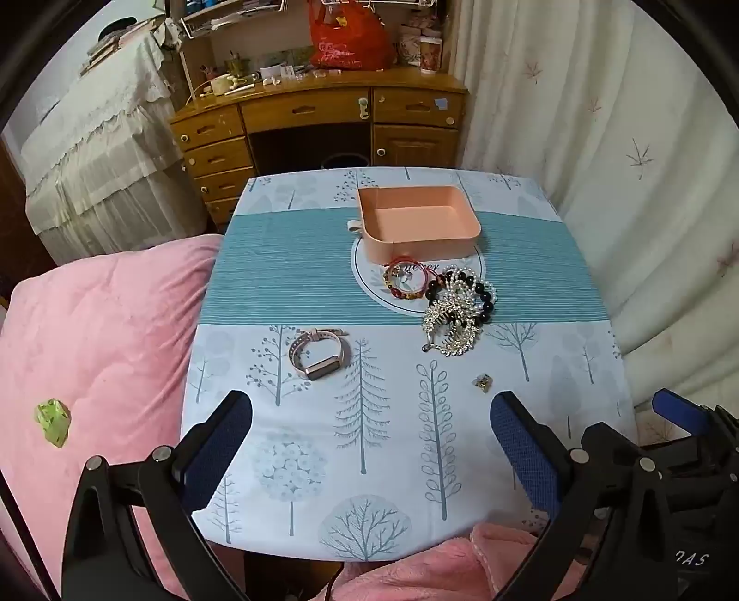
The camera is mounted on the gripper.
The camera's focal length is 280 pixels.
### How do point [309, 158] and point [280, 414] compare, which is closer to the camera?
point [280, 414]

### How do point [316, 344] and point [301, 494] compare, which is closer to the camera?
point [301, 494]

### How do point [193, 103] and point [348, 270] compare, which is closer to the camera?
point [348, 270]

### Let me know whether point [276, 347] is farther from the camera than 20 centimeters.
yes

